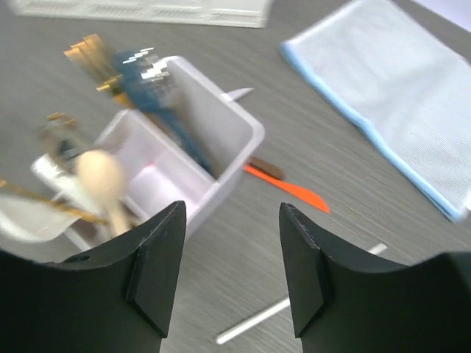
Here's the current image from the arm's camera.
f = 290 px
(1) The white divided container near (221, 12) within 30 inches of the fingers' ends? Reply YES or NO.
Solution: YES
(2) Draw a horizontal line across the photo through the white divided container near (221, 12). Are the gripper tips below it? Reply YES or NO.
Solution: YES
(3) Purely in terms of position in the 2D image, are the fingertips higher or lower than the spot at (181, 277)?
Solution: higher
